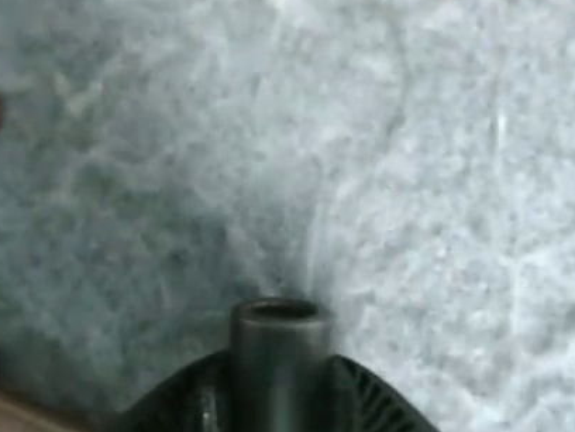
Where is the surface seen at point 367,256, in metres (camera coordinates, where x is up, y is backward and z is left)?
(-0.008, -0.129, -0.016)

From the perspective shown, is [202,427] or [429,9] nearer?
[202,427]

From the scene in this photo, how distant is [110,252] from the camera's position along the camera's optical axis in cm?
12.9

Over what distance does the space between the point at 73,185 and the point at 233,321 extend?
4.7cm

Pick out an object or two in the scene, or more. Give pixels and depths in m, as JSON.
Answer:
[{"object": "bolt", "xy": [0, 408], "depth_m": 0.116}, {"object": "black sleeve", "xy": [278, 401], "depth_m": 0.102}]

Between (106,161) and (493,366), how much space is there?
89mm

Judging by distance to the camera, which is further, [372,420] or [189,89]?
[189,89]

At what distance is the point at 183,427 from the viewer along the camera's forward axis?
9.9 cm

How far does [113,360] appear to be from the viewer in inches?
4.97

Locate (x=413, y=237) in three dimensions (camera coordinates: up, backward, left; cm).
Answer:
(-0.4, -13.0, -2.6)

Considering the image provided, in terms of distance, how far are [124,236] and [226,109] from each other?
3.3cm

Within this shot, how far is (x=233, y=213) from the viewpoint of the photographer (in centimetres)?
13.0

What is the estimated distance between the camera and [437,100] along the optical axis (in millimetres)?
133

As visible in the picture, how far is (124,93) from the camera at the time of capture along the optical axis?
13.2 cm

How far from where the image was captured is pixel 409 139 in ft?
0.433

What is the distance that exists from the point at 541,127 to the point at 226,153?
0.066 metres

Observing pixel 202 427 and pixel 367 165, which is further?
pixel 367 165

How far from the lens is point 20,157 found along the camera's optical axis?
0.130m
